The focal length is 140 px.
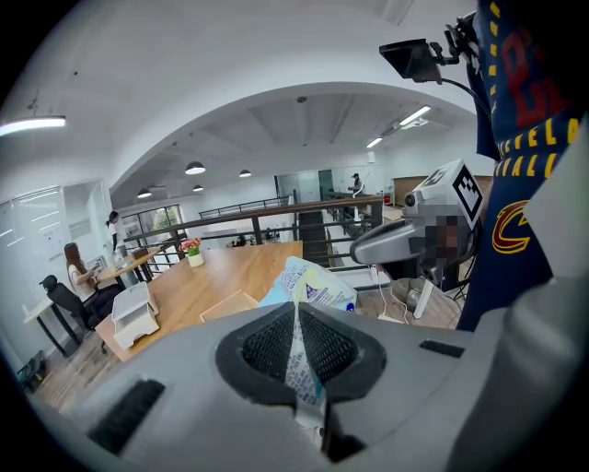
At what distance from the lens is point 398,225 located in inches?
6.83

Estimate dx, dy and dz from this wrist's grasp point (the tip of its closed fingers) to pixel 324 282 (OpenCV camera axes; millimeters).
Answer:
(22, -7, 21)

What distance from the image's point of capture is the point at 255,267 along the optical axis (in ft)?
2.405

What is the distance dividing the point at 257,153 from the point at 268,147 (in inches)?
22.47

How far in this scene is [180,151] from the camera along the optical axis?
11.854ft

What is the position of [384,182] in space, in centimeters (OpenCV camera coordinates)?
(444.1, -257.9, 593.6)

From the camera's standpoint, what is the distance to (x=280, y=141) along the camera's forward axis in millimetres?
5344

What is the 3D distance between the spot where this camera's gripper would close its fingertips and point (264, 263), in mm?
697

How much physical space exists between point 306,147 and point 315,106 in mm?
2622

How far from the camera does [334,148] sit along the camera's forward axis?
565.5 cm

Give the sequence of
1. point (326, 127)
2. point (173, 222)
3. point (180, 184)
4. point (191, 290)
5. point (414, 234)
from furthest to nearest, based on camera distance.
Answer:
point (173, 222)
point (180, 184)
point (326, 127)
point (191, 290)
point (414, 234)

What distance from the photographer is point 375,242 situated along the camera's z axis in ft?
0.439

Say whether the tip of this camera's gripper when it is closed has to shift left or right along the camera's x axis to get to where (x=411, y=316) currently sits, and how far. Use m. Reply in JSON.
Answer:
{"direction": "right", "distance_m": 1.053}

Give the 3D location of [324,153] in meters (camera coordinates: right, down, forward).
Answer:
(1.378, -3.753, 5.773)

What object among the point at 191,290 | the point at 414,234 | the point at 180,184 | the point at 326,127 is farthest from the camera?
the point at 180,184

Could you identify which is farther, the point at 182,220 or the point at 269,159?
the point at 182,220

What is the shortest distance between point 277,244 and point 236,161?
654.0cm

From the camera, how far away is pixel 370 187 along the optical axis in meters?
6.121

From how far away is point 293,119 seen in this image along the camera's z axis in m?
3.710

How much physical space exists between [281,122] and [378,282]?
5.092 meters

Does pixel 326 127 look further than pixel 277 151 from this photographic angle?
No

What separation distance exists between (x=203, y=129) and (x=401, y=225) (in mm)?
5077

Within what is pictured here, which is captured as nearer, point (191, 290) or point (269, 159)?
point (191, 290)

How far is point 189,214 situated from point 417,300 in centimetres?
919.4

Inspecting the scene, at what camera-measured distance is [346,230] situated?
113.75 inches

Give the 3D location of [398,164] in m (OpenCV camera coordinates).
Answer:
(4.660, -3.148, 4.935)

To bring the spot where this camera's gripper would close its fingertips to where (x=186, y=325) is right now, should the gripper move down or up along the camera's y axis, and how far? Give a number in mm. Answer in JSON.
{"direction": "down", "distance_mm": 266}
